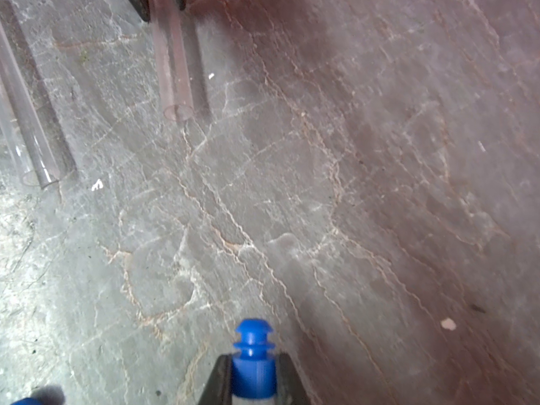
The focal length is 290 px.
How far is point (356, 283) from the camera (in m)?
0.14
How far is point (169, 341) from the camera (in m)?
0.13
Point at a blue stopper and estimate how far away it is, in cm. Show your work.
Location: (252, 362)
Edges: (232, 359), (274, 359)
Span in the image = 274 - 232 = 42 px
True span: about 1.3 cm
Depth = focal length * true span / span in the image = 290 * 1.3 / 42 = 9.0 cm
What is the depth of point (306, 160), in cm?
15.6
